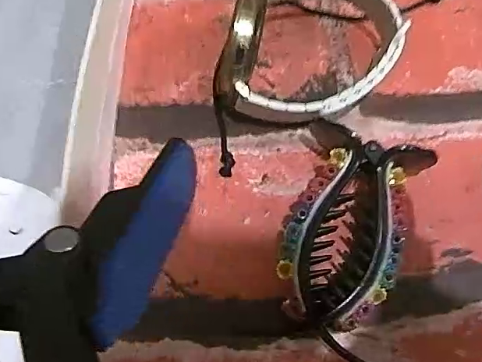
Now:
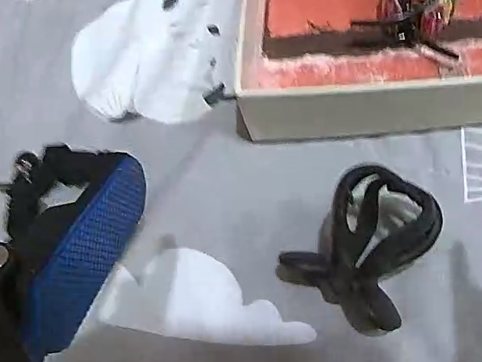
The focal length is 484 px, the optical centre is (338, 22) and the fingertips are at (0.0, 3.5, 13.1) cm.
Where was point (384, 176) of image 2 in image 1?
out of view
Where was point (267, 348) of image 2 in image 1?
out of view
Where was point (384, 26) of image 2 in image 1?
[279, 311]
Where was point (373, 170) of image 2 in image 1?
out of view
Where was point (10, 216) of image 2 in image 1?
out of view
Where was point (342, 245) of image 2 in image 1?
out of view
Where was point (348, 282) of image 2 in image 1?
out of view
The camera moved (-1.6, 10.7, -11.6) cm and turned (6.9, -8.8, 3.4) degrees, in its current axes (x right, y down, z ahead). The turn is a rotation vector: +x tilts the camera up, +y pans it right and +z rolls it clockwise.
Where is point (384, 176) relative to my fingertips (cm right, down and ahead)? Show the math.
Match in image 1: out of view, so can't triangulate
Depth ≈ 14.7 cm
Right of the camera ≈ 1.4 cm
Down from the camera ≈ 4.9 cm
From the fingertips = (right, down, depth) - fingertips = (1.4, 4.9, 14.7) - (0.0, 3.5, 13.1) = (1.4, 1.4, 1.6) cm
Between the fingers? maybe
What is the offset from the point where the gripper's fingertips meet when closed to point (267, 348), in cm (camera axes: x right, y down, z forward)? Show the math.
Match in image 1: out of view, so can't triangulate
Depth ≈ 13.8 cm
Right of the camera ≈ -2.5 cm
Down from the camera ≈ 11.3 cm
From the fingertips = (right, down, depth) - fingertips = (-2.5, 11.3, 13.8) - (0.0, 3.5, 13.1) = (-2.5, 7.8, 0.7) cm
Between the fingers? no
